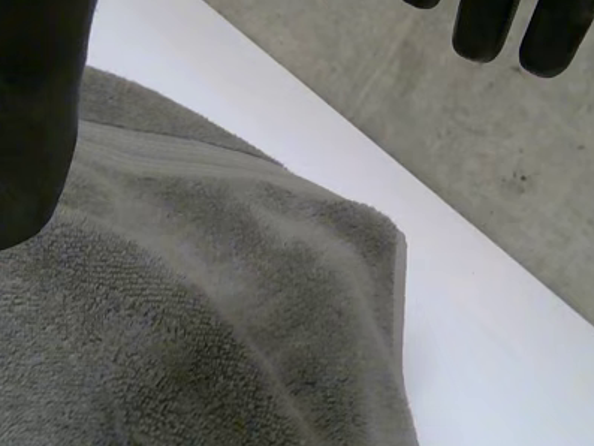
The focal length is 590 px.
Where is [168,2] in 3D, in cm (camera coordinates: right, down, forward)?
(-16.6, -28.5, 74.6)

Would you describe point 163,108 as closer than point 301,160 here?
Yes

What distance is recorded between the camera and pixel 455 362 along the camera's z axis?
18.37 inches

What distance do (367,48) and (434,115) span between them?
0.382ft

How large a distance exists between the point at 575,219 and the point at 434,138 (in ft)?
0.57

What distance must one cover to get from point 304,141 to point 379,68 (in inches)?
5.80

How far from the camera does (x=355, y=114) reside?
719mm

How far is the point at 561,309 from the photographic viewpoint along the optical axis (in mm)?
612

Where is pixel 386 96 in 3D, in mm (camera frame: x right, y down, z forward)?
(107, -151, 691)

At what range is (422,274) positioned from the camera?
0.54 metres

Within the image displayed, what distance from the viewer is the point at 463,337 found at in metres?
0.49

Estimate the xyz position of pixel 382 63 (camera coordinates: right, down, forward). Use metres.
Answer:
(0.101, -0.189, 0.684)

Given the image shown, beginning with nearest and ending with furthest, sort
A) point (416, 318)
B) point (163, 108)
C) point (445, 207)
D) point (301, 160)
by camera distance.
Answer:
1. point (163, 108)
2. point (416, 318)
3. point (301, 160)
4. point (445, 207)

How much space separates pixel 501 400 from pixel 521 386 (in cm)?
3.3

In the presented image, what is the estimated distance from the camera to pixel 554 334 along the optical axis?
569 millimetres

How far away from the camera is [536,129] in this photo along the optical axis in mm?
606

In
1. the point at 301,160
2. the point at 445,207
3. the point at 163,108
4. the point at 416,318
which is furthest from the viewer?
the point at 445,207

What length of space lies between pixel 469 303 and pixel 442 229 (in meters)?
0.10

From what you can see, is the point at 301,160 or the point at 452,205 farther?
the point at 452,205

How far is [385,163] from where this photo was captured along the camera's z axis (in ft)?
2.22

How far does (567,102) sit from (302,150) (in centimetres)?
27.6

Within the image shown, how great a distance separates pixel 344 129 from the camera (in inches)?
27.57

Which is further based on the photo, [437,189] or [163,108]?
[437,189]
